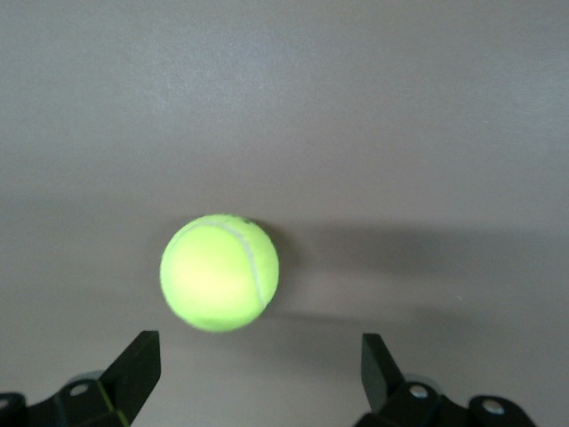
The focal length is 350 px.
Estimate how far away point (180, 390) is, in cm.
24.4
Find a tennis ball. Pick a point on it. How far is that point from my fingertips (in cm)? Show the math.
Where the fingertips would meet: at (264, 340), depth ≈ 16.4 cm
Tennis ball: at (220, 261), depth ≈ 18.2 cm
Ahead = object depth - fingertip depth = 18.2 - 16.4 = 1.8 cm
Right of the fingertips ≈ -2.4 cm
Down from the fingertips ≈ -3.5 cm
Straight-line distance = √(ahead² + right² + down²) = √(1.8² + (-2.4)² + (-3.5)²) = 4.6 cm
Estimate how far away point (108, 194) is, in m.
0.224
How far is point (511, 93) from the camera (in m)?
0.203
